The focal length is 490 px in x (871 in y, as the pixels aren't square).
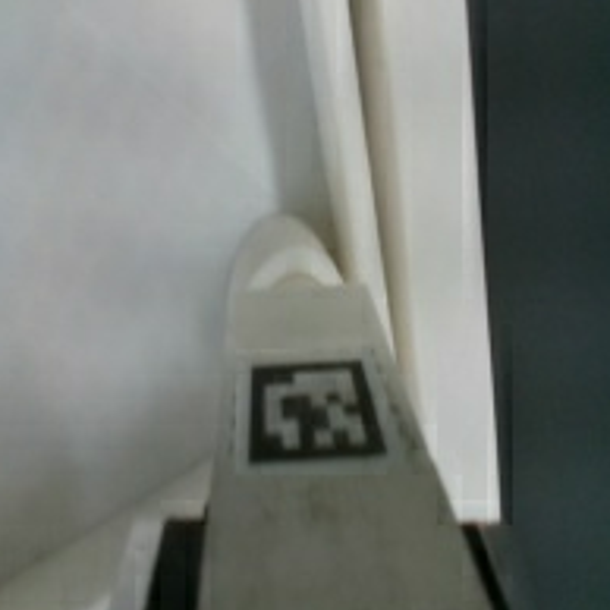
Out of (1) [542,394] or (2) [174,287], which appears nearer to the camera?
(2) [174,287]

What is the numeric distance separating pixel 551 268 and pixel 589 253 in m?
0.014

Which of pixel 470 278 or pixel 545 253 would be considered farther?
pixel 545 253

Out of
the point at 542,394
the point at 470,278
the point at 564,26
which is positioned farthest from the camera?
the point at 542,394

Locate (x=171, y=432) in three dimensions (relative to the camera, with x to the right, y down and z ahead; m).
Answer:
(-0.042, 0.023, 0.156)

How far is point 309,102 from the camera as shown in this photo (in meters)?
0.148

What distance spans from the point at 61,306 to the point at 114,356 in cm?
1.7

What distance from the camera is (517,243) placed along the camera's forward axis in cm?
17.2

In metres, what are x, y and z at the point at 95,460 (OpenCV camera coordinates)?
(-0.065, 0.027, 0.154)

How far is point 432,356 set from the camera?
0.459 ft

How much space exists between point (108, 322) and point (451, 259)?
0.327 feet

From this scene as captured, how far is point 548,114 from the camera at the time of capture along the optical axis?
166 millimetres

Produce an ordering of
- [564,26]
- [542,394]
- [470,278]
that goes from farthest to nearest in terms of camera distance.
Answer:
[542,394] → [564,26] → [470,278]

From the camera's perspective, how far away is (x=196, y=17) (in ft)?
0.454

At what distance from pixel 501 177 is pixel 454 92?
4.8cm

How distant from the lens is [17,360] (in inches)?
5.69

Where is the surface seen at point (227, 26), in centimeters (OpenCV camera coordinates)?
(-2.2, -4.5, 14.0)

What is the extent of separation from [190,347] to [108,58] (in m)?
0.053

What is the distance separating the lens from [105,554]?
14.7 cm

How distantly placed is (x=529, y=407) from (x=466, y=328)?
5.8cm

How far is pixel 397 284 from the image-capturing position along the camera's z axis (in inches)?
5.34

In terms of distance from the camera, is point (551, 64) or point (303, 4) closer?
point (303, 4)

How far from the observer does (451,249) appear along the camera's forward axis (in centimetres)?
13.5
